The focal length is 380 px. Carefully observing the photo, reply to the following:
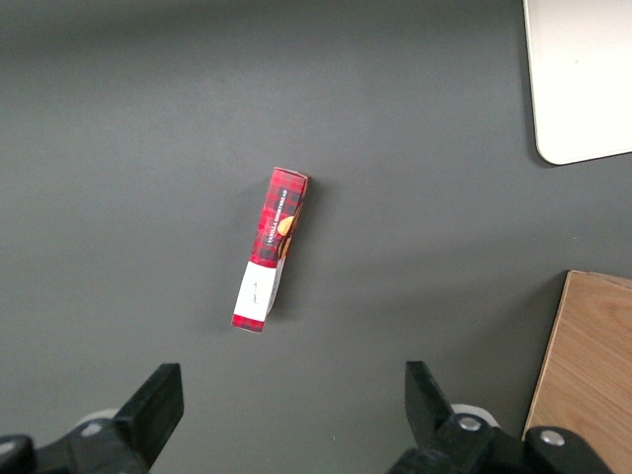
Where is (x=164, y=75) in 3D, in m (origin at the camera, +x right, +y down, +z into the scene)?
(-0.211, -0.228, 0.520)

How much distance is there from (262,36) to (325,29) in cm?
8.5

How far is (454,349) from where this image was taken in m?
0.585

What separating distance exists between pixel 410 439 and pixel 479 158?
0.478 metres

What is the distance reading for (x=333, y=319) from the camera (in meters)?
0.579

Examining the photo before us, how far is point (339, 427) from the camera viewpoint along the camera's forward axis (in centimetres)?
61.2

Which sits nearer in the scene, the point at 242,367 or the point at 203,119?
the point at 203,119

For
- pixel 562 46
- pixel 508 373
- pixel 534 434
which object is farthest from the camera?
pixel 508 373

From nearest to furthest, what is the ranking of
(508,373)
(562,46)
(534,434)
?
(534,434)
(562,46)
(508,373)

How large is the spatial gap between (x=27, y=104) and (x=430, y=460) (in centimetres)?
66.5

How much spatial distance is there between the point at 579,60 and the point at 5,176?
0.774m

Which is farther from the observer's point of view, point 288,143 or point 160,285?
point 160,285

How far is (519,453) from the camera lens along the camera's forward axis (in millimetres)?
95

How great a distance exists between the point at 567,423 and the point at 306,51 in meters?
0.631

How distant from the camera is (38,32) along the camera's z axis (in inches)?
20.10

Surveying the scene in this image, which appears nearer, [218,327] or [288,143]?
[288,143]

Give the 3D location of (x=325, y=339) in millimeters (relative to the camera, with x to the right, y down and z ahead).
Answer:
(10, 148, 584)

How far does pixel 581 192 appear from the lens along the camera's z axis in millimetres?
543

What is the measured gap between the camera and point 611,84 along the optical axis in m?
0.514

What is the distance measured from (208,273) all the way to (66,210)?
0.224m

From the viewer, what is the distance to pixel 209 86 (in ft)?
1.712

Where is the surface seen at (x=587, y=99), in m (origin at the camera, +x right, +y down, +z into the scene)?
(0.366, -0.195, 0.519)

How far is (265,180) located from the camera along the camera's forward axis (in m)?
0.554
